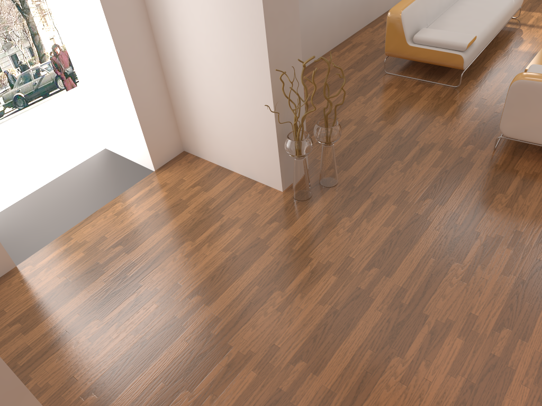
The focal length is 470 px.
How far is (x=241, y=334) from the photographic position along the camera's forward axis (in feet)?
8.89

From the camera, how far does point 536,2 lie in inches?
239

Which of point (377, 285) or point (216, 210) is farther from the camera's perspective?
point (216, 210)

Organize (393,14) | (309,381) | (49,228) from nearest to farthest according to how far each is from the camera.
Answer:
(309,381) → (49,228) → (393,14)

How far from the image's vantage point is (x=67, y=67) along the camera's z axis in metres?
5.33

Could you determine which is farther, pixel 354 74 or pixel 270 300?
pixel 354 74

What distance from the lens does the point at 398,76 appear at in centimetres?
491

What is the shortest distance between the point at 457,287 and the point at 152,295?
74.3 inches

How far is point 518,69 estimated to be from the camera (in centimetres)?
477

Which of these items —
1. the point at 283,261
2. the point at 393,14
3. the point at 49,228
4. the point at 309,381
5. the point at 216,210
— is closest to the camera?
the point at 309,381

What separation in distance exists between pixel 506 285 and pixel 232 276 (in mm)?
1670

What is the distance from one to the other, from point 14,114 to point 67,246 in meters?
2.43

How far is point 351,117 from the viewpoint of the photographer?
14.4ft

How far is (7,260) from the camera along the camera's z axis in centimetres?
325

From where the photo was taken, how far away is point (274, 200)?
3.59 m

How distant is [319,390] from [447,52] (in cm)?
346

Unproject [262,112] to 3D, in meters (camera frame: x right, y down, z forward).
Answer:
(-0.06, -0.63, 3.27)

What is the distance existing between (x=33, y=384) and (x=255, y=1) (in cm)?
251

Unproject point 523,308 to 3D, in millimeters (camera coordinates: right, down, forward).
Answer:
(1428, 600, 2653)

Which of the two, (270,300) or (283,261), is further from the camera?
(283,261)

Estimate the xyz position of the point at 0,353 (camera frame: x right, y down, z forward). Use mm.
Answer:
(-1600, 890, 2774)

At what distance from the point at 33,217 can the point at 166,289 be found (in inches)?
71.3

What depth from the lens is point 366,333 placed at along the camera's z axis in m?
2.63
